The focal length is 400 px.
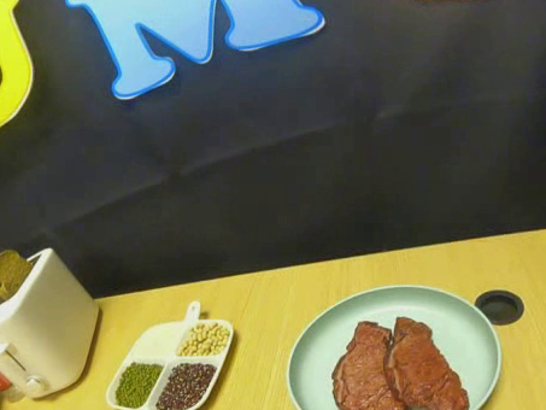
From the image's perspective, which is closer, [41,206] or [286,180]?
[286,180]

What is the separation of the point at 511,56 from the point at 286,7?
0.324 meters

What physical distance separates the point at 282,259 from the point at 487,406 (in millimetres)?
451

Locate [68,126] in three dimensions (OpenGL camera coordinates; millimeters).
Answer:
(-352, 180, -609)

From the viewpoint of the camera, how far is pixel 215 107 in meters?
0.571

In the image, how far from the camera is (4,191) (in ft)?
2.213

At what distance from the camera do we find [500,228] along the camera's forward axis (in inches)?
21.95

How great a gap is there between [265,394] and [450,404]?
0.186m

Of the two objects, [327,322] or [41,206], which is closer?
[327,322]

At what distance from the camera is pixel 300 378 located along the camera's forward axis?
33.2 cm

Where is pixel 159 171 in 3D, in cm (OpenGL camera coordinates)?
(-18.5, 6.8, -62.6)

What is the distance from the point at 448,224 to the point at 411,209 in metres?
0.069

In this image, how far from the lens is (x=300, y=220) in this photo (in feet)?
2.044

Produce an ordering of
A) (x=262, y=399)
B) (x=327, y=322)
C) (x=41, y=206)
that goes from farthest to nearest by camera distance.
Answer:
(x=41, y=206)
(x=327, y=322)
(x=262, y=399)

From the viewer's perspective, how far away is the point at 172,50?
0.542m

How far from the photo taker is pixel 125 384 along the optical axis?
1.340 feet

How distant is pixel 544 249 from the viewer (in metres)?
0.415
